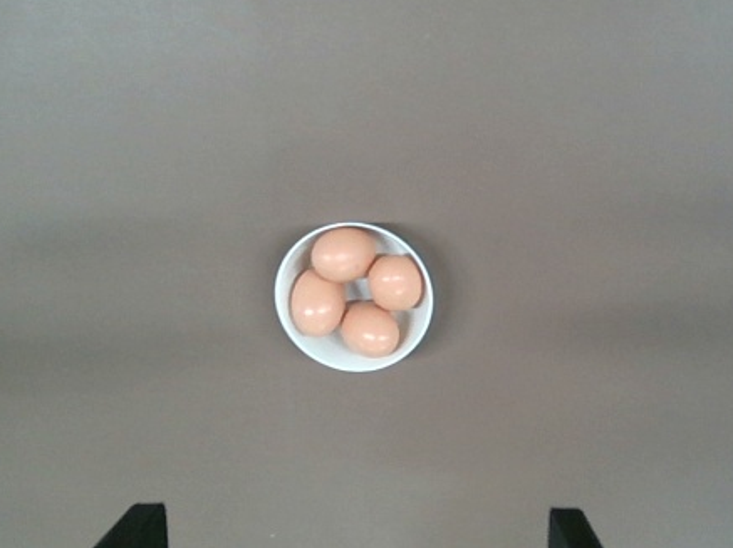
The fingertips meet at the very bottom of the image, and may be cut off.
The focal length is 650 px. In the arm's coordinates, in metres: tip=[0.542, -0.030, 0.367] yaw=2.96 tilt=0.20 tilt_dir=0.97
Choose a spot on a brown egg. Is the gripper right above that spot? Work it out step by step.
Brown egg: at (371, 329)
Going straight down, the gripper lands at: (425, 224)
Offset right in the image ≈ -0.038 m
Offset up in the image ≈ -0.069 m
Image right, in the arm's axes = (cos(yaw), sin(yaw)) = (cos(2.96), sin(2.96)) = (-0.984, 0.181)
Image up, in the arm's axes = (-sin(yaw), cos(yaw)) = (-0.181, -0.984)
Move = offset right × image right + offset up × image up = -0.038 × (-0.984, 0.181) + (-0.069) × (-0.181, -0.984) = (0.050, 0.061) m
New position = tip + move = (0.542, -0.030) + (0.050, 0.061) = (0.592, 0.031) m
Distance to move = √(0.050² + 0.061²) = 0.079 m
Lined up (within 0.02 m)? 0.079 ≥ 0.02, so no
